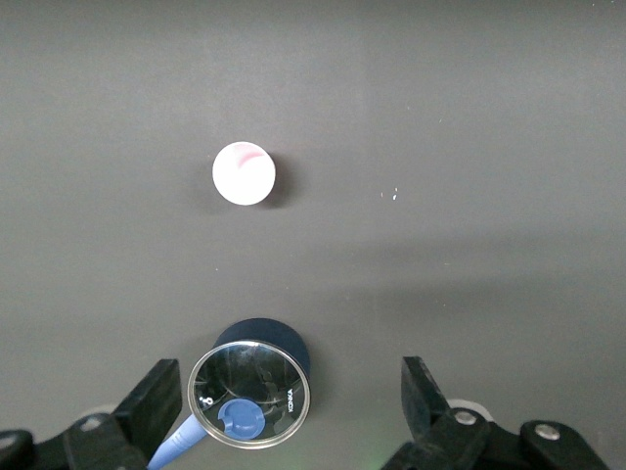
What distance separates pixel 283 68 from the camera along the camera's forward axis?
0.514 metres

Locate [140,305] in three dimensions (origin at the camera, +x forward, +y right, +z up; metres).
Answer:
(0.602, -0.280, -0.106)

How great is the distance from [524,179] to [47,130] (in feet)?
2.262

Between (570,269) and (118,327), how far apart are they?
71.0 cm

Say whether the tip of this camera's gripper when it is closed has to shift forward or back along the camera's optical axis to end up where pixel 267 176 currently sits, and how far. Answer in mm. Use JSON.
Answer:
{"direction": "forward", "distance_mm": 310}

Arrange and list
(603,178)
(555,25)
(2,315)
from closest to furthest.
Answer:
(555,25) → (603,178) → (2,315)

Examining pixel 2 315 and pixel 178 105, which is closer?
pixel 178 105

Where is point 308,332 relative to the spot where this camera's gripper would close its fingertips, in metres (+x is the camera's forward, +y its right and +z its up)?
(0.437, -0.002, -0.085)

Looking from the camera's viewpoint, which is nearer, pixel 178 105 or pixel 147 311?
pixel 178 105

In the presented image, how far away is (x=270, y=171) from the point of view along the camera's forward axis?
46.6cm

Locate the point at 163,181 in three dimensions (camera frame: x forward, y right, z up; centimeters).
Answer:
(55.5, -22.4, 8.4)

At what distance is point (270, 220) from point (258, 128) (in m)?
0.132

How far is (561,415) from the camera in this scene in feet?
2.025

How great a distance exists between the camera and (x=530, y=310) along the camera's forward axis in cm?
57.9

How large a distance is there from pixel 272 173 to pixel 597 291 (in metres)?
0.515

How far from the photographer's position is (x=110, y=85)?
527mm

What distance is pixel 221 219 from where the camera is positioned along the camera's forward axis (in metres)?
0.566

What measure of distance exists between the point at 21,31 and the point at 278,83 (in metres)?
0.358

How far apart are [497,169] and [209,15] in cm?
44.7

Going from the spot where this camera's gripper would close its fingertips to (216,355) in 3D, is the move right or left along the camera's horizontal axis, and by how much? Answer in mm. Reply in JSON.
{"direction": "left", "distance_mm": 130}

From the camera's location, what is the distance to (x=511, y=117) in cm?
51.7

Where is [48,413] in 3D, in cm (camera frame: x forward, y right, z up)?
(65.3, -46.5, -30.3)

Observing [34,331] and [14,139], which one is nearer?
[14,139]

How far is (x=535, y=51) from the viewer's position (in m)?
0.497

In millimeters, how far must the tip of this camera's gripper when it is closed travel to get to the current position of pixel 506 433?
86

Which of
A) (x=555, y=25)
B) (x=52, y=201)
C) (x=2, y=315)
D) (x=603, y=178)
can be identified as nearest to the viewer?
(x=555, y=25)

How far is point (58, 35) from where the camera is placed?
0.515 m
